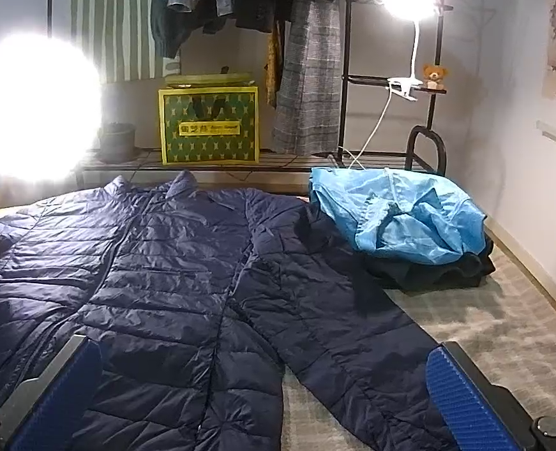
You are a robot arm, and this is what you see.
- What distance is the spot at pixel (524, 124) from the camera at (cm)? Leave out the unit.
= 127.6
- How much farther from the viewer is the spot at pixel (486, 292) than the spot at pixel (528, 405) (cm)? Leave out the unit.
= 22.1
- I'm checking: the spot at pixel (242, 5) further than 64 cm from the camera?
= yes
- Between the spot at pixel (22, 368) and the spot at pixel (75, 292), what's the distance (cm)? Leave out the unit.
= 16.8
- Q: distance between the spot at pixel (27, 305) and the spot at pixel (528, 405) (cm)? Leave out the unit.
= 65.7
- Is the spot at pixel (75, 292) less than 21 cm away from where the picture was taken?
= no
- In the actual world, the spot at pixel (486, 292) is how far from the spot at pixel (242, 5) (cm)? Leave out the unit.
= 93.1
- Report the depth value at the spot at pixel (27, 305). [cm] Leave out the unit.
= 44.8
